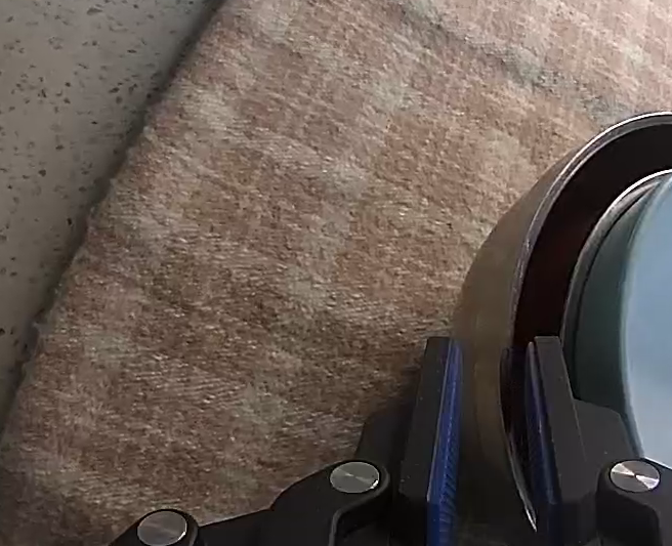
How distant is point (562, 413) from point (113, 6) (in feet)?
0.70

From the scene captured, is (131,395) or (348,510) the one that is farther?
(131,395)

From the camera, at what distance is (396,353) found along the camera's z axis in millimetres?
195

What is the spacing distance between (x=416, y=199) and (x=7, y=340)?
5.74 inches

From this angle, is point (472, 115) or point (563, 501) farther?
point (472, 115)

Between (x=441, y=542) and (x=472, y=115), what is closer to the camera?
(x=441, y=542)

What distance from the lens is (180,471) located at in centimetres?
17.0

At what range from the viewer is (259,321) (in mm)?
185

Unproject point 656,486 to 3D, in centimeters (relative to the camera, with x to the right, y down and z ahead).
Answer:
(4.1, 3.0, 7.3)

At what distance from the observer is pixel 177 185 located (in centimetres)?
18.2

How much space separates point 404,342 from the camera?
0.20m

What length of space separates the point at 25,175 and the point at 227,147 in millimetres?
76

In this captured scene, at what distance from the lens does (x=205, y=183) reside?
0.19 metres

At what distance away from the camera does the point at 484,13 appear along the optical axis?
0.23 m

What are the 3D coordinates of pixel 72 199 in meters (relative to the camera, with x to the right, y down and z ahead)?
(-0.092, -0.022, 0.202)

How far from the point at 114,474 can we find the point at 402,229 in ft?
0.39

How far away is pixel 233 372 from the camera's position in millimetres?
180

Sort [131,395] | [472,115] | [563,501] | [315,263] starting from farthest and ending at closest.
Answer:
[472,115] → [315,263] → [131,395] → [563,501]

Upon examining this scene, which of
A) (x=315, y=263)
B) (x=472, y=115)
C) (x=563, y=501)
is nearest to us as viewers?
(x=563, y=501)

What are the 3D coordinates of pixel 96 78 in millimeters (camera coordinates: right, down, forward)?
(-91, -66, 212)

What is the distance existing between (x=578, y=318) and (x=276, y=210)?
4.01 inches

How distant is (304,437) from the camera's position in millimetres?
182

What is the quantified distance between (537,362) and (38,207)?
0.17 metres
